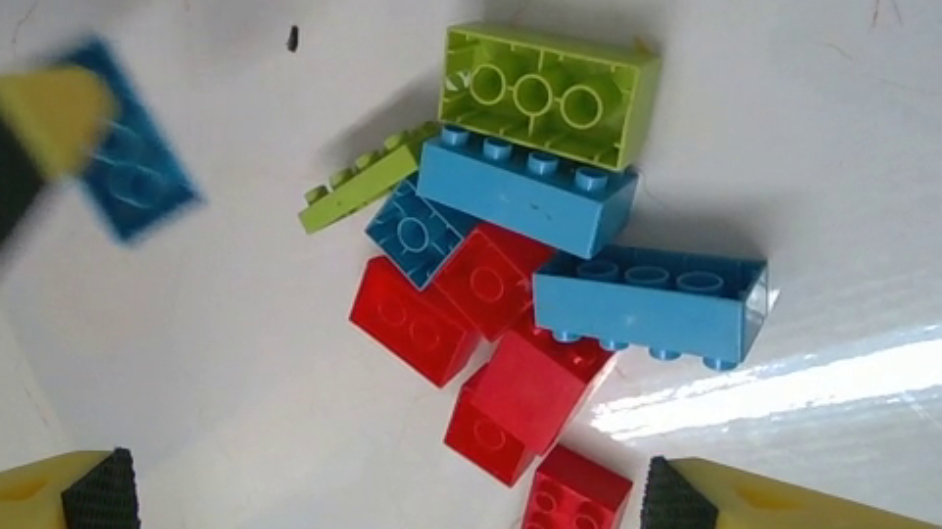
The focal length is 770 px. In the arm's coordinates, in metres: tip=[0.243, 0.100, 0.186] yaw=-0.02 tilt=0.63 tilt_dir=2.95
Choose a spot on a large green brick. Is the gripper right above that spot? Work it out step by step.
Large green brick: at (551, 95)
Going straight down, the gripper lands at: (738, 158)
Offset right in the image ≈ -0.051 m
Offset up in the image ≈ 0.016 m
Image right, in the arm's axes = (cos(yaw), sin(yaw)) = (cos(-0.02), sin(-0.02)) = (1.000, -0.020)
Image up, in the arm's axes = (-sin(yaw), cos(yaw)) = (0.020, 1.000)
Move = offset right * image right + offset up * image up = -0.051 * (1.000, -0.020) + 0.016 * (0.020, 1.000) = (-0.051, 0.017) m
Goal = tip + move = (0.243, 0.100) + (-0.051, 0.017) = (0.192, 0.117) m
Length of the move = sqrt((-0.051)^2 + 0.017^2) = 0.054 m
Lined up (within 0.02 m)? 0.054 >= 0.02, so no
